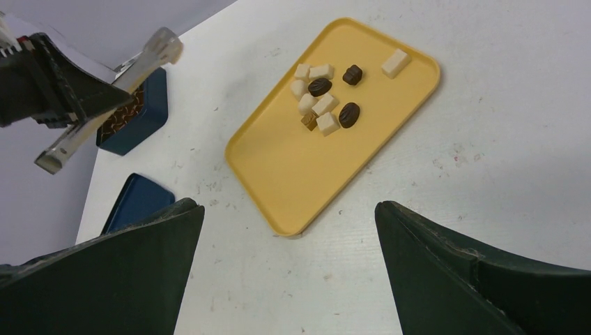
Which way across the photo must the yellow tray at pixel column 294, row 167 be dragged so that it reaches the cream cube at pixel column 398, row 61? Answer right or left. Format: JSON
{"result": "right"}
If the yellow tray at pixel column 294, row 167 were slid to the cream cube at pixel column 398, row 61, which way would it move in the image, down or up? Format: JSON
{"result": "up"}
